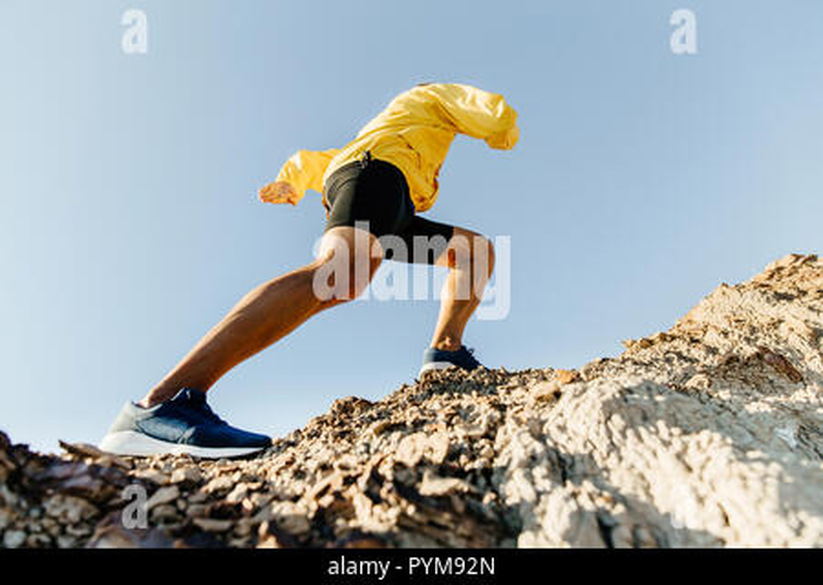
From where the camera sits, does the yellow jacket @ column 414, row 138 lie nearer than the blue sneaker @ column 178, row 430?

no

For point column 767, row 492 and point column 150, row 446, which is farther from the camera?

point column 150, row 446

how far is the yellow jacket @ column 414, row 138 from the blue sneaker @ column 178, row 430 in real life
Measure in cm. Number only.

92.9

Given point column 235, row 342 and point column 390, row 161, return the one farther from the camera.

point column 390, row 161

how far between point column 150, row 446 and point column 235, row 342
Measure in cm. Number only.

24.8

